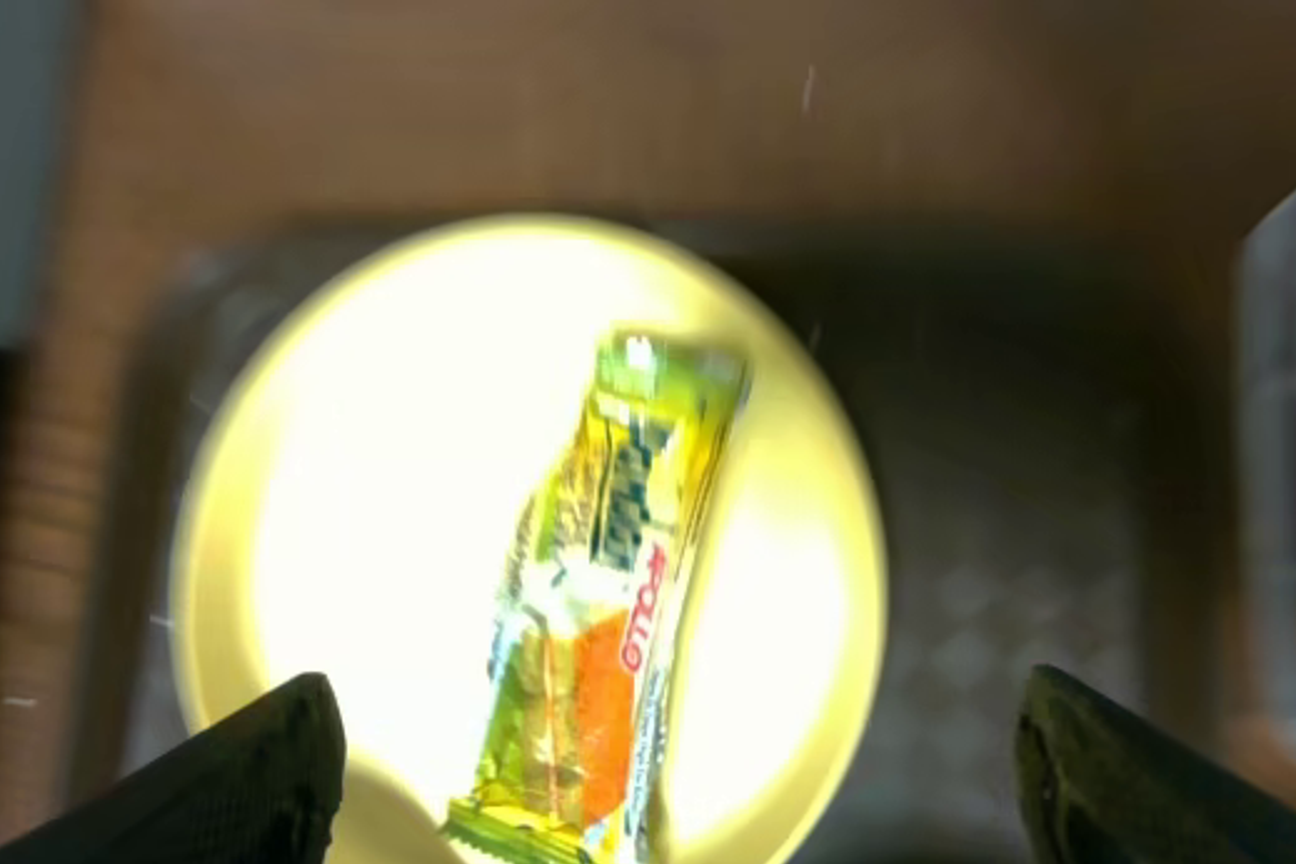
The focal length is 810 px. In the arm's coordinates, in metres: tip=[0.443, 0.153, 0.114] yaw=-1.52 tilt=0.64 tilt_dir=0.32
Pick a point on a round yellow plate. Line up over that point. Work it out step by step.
Round yellow plate: at (395, 425)
Going straight down, the gripper lands at: (749, 667)
Offset right in the image ≈ -0.098 m
Offset up in the image ≈ 0.064 m
Image right, in the arm's axes = (cos(yaw), sin(yaw)) = (cos(-1.52), sin(-1.52)) = (0.051, -0.999)
Image up, in the arm's axes = (-sin(yaw), cos(yaw)) = (0.999, 0.051)
Move = offset right * image right + offset up * image up = -0.098 * (0.051, -0.999) + 0.064 * (0.999, 0.051) = (0.059, 0.101) m
New position = tip + move = (0.443, 0.153) + (0.059, 0.101) = (0.502, 0.254) m
Length of the move = sqrt(0.059^2 + 0.101^2) = 0.117 m
Already lined up (within 0.02 m)? 0.117 >= 0.02, so no
